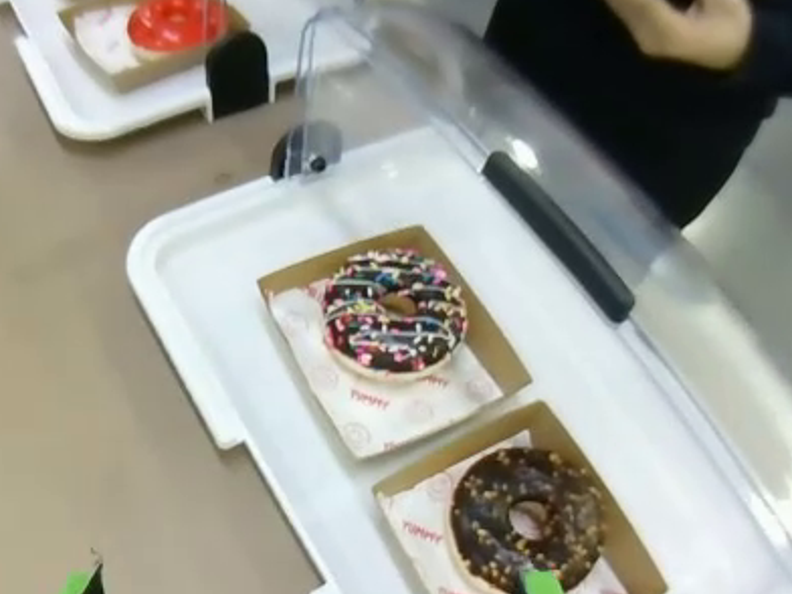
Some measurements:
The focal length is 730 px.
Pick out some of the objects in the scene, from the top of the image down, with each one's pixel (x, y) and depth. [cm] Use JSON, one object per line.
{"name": "chocolate donut", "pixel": [390, 314], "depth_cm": 46.2}
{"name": "cardboard donut box", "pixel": [487, 344], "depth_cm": 46.4}

